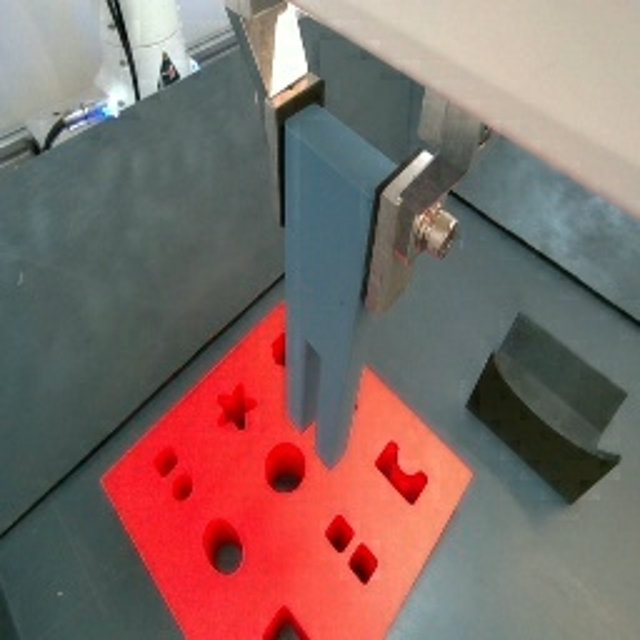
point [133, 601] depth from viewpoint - 13 inches
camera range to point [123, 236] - 16 inches
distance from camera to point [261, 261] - 19 inches
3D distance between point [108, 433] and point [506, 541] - 16 inches
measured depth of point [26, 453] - 14 inches
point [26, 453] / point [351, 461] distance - 12 inches
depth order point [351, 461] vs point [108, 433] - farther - point [108, 433]
